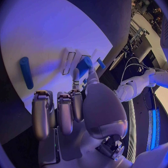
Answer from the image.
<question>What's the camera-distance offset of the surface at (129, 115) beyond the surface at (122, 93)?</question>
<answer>About 61.5 inches.</answer>
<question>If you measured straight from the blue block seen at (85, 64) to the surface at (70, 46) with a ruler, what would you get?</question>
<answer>About 1.7 inches.</answer>
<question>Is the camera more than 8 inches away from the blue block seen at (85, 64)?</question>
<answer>No.</answer>
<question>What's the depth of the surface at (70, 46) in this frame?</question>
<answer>About 4.2 inches.</answer>
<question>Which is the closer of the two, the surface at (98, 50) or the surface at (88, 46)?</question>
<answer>The surface at (88, 46).</answer>
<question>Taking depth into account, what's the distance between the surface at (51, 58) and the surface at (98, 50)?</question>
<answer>About 6.5 inches.</answer>
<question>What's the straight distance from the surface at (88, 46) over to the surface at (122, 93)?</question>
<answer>About 11.0 inches.</answer>
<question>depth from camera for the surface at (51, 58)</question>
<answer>About 3.6 inches.</answer>
